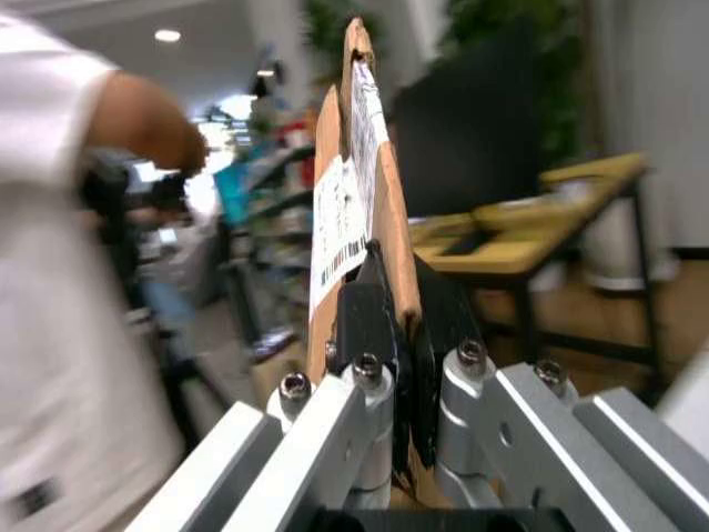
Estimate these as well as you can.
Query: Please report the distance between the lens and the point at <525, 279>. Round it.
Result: 1.0 m
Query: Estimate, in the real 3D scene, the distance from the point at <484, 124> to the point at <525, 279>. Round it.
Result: 0.4 m
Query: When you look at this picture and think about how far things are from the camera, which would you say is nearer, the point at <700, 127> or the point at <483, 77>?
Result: The point at <483, 77>
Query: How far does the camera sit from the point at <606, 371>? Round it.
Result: 1.7 m
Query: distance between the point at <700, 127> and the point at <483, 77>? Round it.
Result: 1.7 m
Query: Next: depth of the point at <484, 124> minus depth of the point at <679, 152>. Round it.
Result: -0.9 m
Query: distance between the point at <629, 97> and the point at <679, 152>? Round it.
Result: 0.4 m
